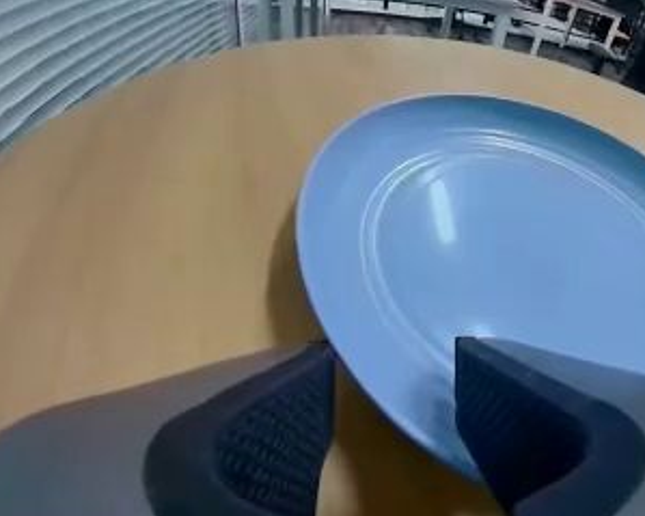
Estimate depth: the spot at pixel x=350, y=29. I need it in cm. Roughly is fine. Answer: About 303 cm.
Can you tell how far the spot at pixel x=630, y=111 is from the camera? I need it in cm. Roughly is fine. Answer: Looks like 28 cm.
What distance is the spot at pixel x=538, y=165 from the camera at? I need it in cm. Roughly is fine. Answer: It's 21 cm away.
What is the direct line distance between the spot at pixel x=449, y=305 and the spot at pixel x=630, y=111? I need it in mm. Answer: The distance is about 438 mm.
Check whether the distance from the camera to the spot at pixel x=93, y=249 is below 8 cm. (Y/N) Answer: N.
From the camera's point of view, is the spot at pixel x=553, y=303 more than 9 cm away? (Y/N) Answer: Y.
